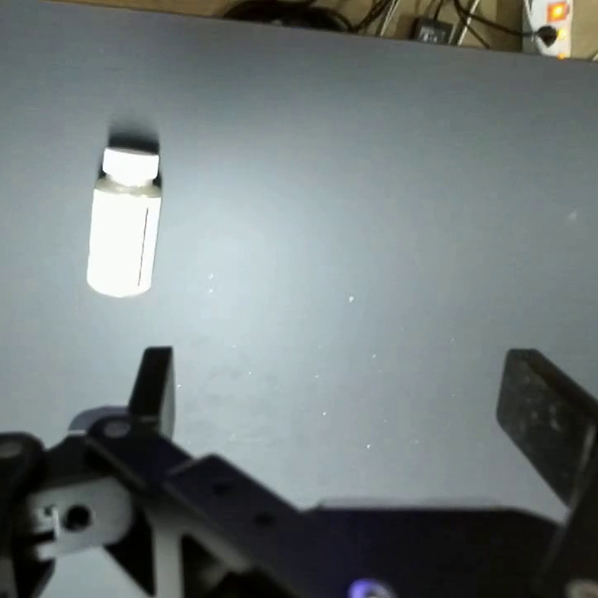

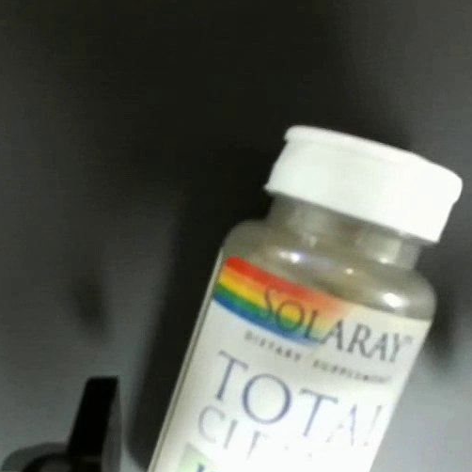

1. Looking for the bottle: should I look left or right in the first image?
left
